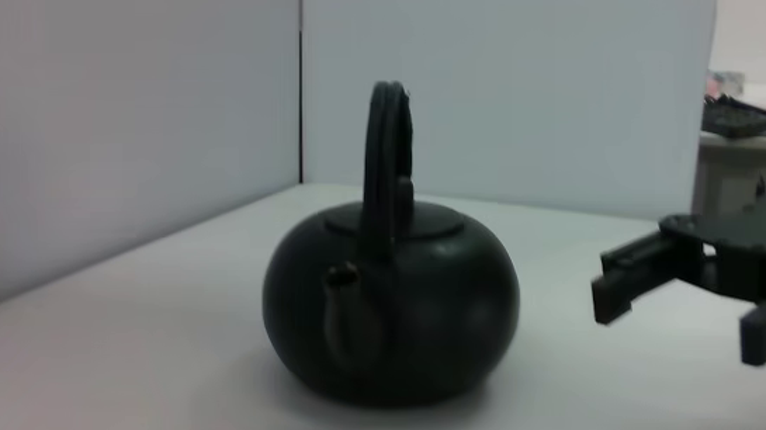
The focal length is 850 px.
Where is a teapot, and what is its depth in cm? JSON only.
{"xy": [391, 298], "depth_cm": 39.1}
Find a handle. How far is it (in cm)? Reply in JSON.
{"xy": [387, 210], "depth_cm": 39.6}
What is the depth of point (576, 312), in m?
0.561
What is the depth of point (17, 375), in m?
0.457
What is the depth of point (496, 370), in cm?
47.2
